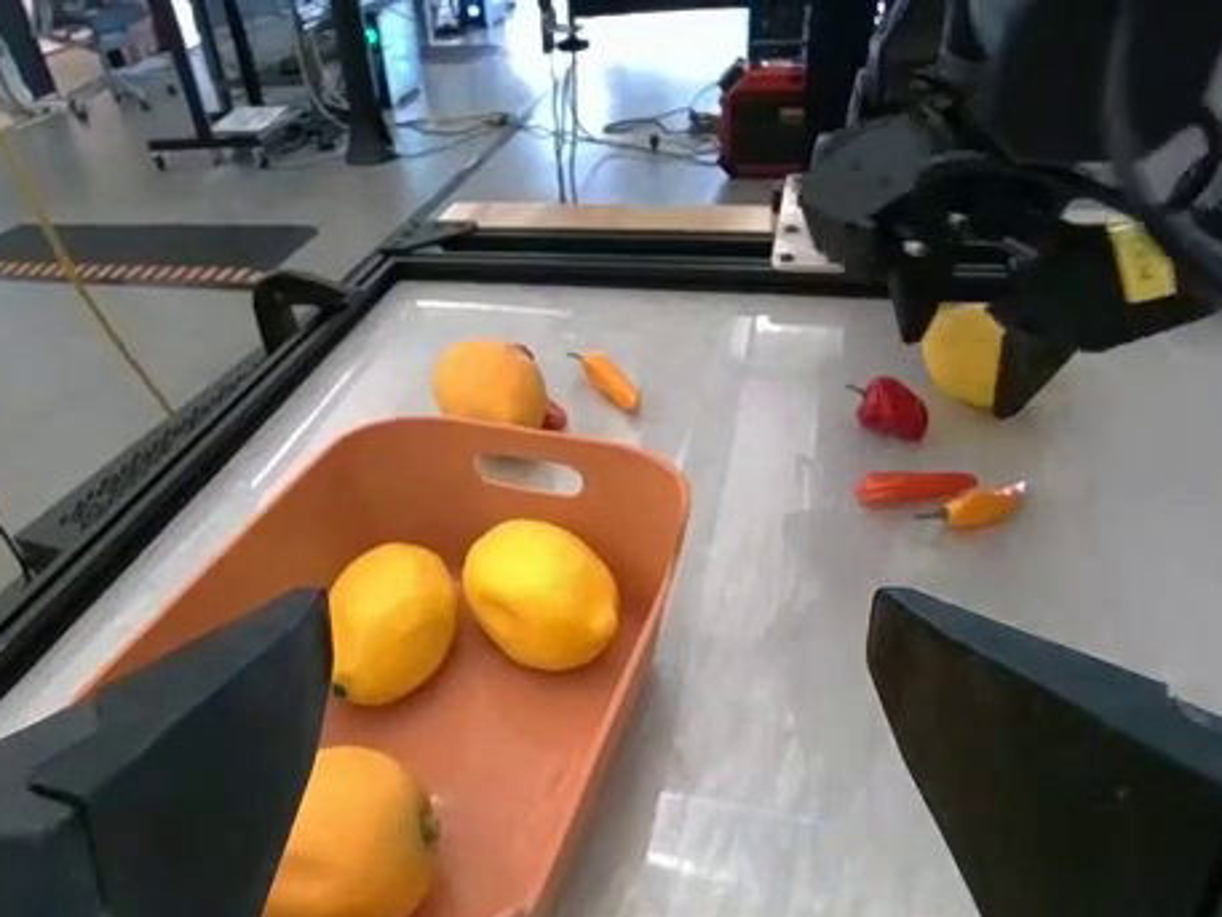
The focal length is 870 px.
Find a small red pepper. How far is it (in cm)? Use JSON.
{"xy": [889, 413], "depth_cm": 44.0}
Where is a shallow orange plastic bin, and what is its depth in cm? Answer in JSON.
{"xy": [504, 733], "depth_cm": 31.8}
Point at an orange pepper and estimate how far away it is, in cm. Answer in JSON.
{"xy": [605, 372], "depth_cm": 50.5}
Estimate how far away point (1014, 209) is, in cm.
33.2
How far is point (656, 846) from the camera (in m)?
0.28
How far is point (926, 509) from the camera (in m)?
0.40
